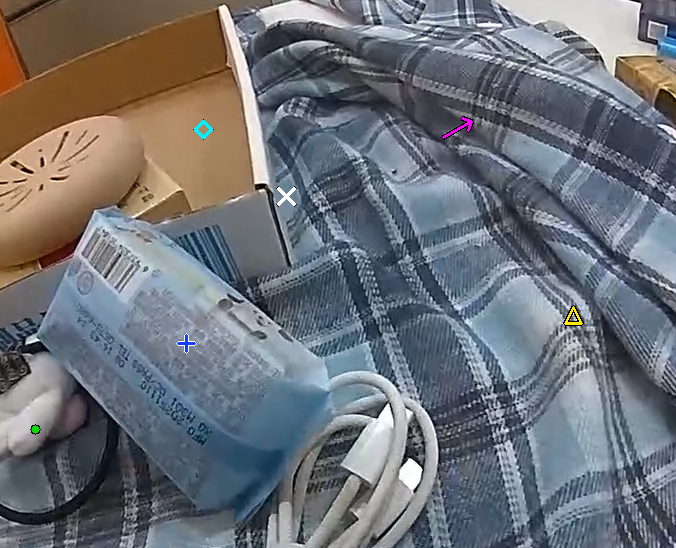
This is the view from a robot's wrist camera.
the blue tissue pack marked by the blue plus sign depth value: 12 cm
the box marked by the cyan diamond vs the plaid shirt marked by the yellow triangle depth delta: 12 cm
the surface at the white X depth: 21 cm
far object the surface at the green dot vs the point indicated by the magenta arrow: the point indicated by the magenta arrow
